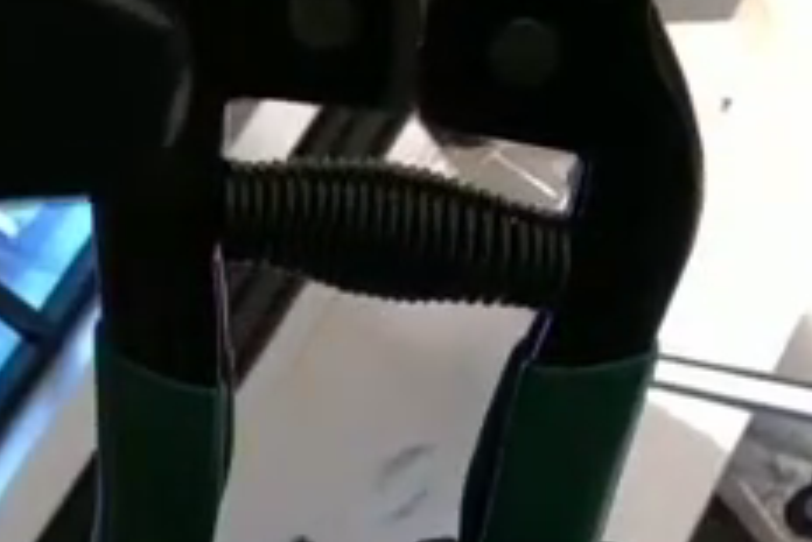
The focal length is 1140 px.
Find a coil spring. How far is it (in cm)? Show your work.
Position in the image: (379, 229)
Edge pixels: (229, 216), (563, 246)
Span in pixels = sqrt((563 - 229)**2 + (246 - 216)**2) = 335 px
Real span ~ 2.8 cm
Distance = focal length * real span / span in pixels = 1140 * 2.8 / 335 = 9.5 cm
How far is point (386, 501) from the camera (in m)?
3.614
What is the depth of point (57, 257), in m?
3.470
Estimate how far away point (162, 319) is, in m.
0.091
